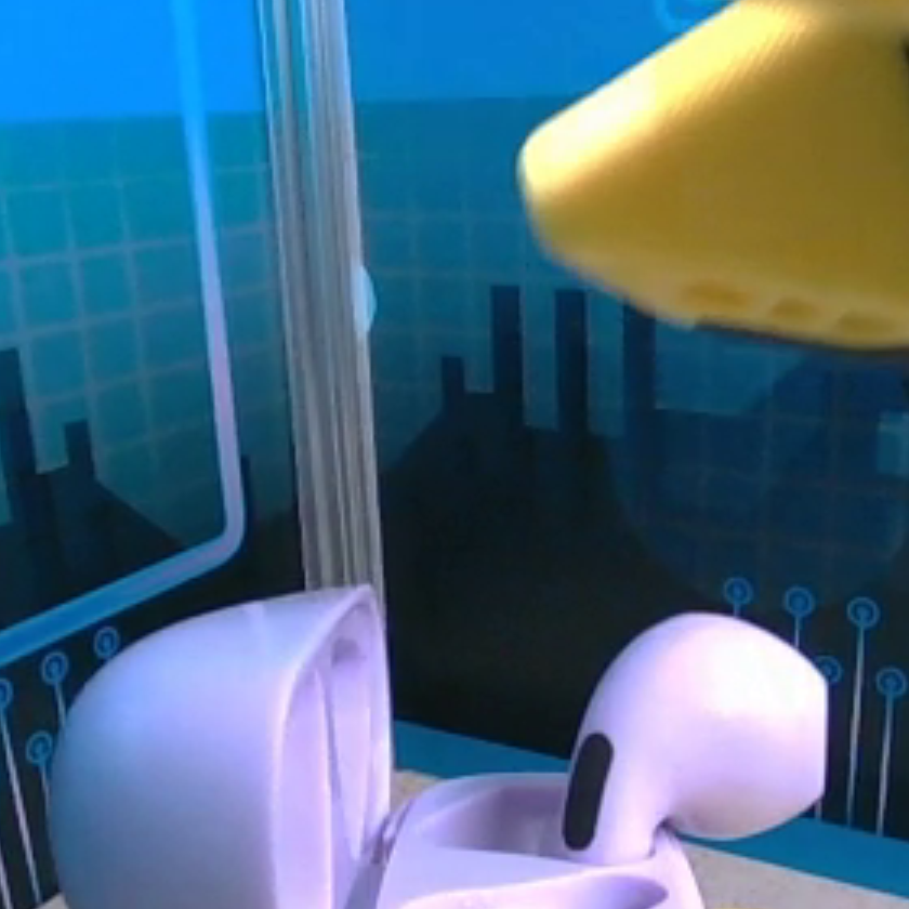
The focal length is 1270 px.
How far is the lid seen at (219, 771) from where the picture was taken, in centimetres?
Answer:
6.0 centimetres
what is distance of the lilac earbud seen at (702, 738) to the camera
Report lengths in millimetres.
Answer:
81 millimetres
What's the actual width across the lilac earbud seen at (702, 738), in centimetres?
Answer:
1.6 centimetres
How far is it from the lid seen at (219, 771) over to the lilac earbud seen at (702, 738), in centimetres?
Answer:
3.4 centimetres
